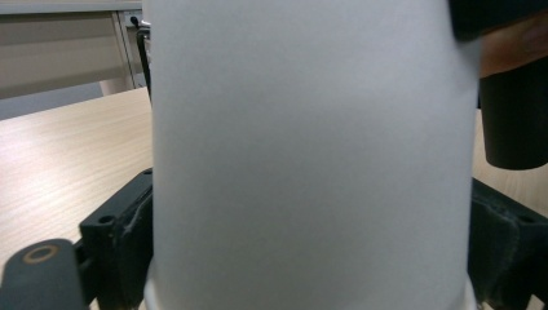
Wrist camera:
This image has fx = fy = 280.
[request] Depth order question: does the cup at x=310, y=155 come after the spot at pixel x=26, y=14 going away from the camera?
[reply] Nope
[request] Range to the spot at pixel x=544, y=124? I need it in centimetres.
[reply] Roughly 12.0 centimetres
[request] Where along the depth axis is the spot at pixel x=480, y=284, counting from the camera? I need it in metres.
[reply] Roughly 0.070 metres
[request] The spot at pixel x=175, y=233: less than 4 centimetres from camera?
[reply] Nope
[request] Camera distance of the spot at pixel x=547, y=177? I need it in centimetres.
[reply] Roughly 29.7 centimetres
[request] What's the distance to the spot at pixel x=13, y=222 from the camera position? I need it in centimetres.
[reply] Roughly 22.1 centimetres
